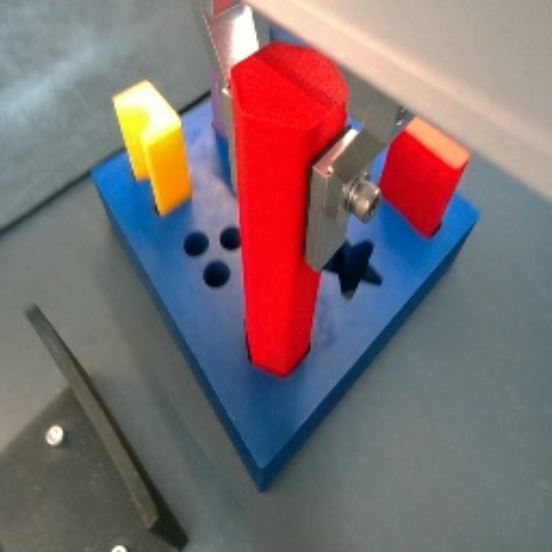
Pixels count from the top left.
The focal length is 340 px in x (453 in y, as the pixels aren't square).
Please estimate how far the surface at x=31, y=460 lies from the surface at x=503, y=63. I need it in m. 0.282 m
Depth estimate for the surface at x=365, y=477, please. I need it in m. 0.226 m
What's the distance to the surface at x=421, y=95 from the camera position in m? 0.070 m
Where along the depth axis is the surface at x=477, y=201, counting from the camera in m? 0.342 m
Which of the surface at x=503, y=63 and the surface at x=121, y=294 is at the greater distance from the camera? The surface at x=121, y=294
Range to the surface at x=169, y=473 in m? 0.225 m
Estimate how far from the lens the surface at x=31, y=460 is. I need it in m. 0.220 m
